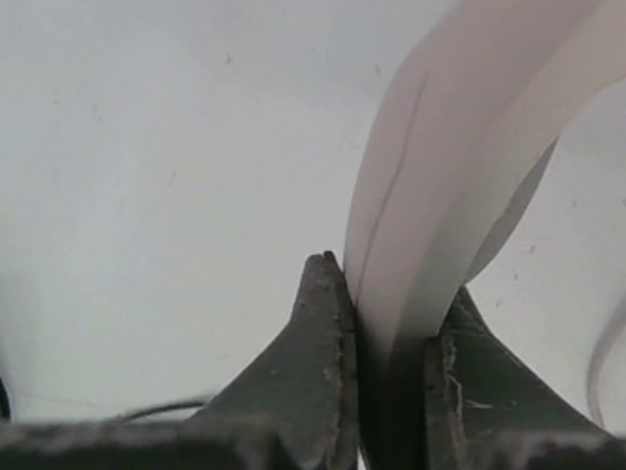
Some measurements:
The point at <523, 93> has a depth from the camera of 9.0 cm.
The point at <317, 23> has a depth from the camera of 42.1 cm.
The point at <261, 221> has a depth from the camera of 40.2 cm.
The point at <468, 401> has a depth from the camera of 8.4 cm.
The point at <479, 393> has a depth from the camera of 8.7 cm.
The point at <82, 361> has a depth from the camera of 39.0 cm.
